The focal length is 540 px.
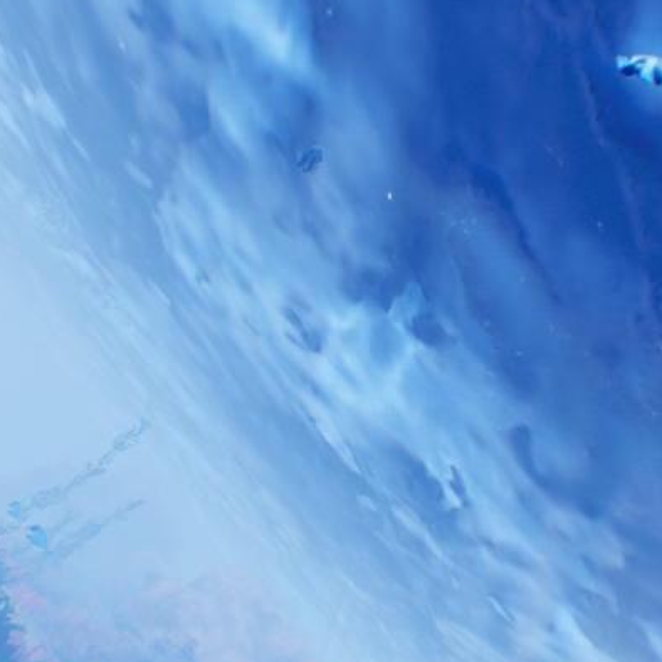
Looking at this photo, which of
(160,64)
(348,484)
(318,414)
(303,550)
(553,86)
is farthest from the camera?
(303,550)

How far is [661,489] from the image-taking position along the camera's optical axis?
8.96 metres

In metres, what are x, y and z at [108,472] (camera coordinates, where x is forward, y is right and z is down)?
(45.63, -17.73, 11.70)

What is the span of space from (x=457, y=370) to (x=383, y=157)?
472 cm

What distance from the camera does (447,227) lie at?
9.45 meters

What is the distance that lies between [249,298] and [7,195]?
941 inches

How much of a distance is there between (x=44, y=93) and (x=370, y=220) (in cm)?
1502

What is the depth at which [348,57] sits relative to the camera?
9.08 m

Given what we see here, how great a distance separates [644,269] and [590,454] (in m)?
4.34

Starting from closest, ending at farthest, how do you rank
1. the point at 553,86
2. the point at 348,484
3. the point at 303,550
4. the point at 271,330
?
the point at 553,86 < the point at 271,330 < the point at 348,484 < the point at 303,550

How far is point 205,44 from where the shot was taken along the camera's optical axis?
11786mm

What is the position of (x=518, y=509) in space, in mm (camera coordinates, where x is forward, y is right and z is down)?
(12840, 4758, 4537)

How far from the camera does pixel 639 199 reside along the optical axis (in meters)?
6.64

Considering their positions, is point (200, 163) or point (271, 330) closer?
point (200, 163)

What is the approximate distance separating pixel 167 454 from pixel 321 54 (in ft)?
155

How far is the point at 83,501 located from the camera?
42.1 metres

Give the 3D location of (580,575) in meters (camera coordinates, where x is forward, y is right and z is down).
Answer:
(12.41, 6.25, 6.12)

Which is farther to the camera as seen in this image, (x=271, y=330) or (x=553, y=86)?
(x=271, y=330)

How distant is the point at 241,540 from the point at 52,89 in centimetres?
4168

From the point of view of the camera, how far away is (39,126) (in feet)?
74.2

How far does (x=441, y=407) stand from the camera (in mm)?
12843

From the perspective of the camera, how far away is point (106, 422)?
239 ft

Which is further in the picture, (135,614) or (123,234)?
(135,614)
